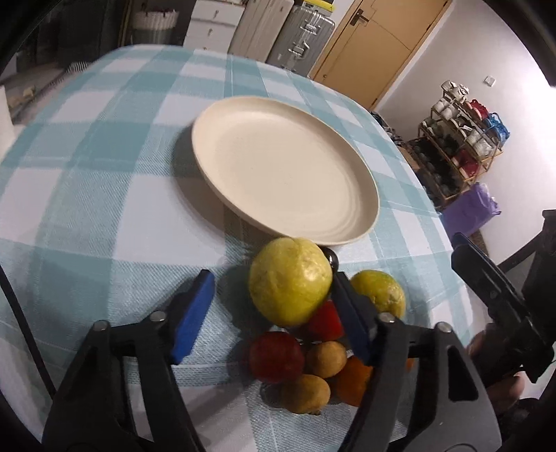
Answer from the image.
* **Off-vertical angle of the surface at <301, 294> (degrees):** 57
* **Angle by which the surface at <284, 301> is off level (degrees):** 49
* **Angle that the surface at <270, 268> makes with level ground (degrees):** 54
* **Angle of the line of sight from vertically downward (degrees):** 40
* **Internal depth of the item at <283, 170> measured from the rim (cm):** 2.3
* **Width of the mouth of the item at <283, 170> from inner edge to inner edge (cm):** 18.9
